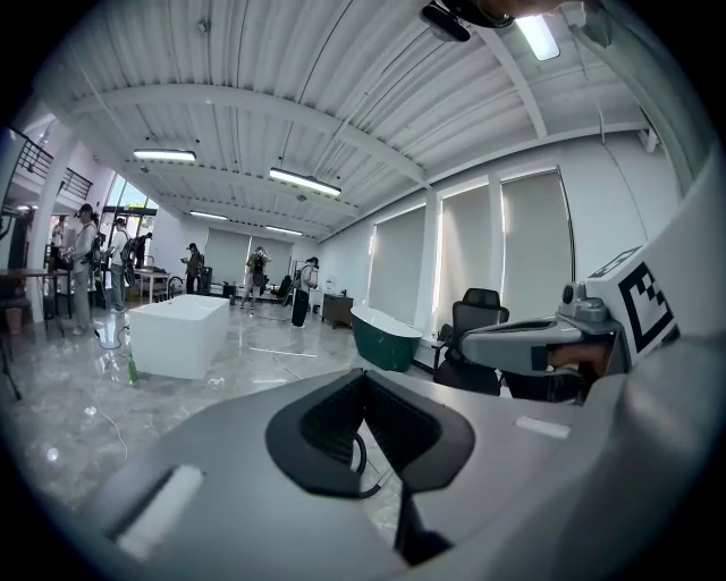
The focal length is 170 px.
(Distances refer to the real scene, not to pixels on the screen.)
How far does point [310, 200] sit from point [290, 173]? Answer: Best guess: 1.15 m.
Given point [310, 200] and point [507, 216], return the one closer to the camera. Answer: That would be point [507, 216].
Please tell me the depth of point [394, 310] as seen from the camera. Answer: The camera is 3.17 m from point [394, 310].
Estimate how far from the lens point [490, 209] is. Answer: The camera is 1.73 m from point [490, 209].
